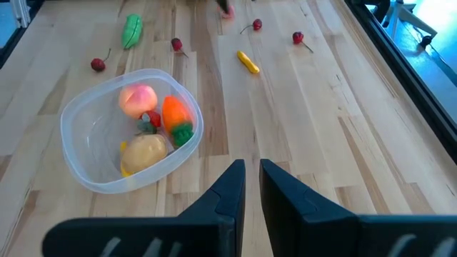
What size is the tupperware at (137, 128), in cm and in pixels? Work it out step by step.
Physical size: about 20.0 cm
Edges: (64, 158), (197, 105)
Apparent size = sqrt((197 - 64)^2 + (158 - 105)^2) = 143 px
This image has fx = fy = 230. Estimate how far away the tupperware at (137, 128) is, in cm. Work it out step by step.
Depth = focal length * physical size / apparent size = 230 * 20.0 / 143 = 32.2 cm
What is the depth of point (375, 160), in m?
0.330
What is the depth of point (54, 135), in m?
0.347
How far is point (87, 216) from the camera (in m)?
0.285
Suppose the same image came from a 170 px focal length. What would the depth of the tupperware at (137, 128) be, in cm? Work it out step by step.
Depth = focal length * physical size / apparent size = 170 * 20.0 / 143 = 23.8 cm
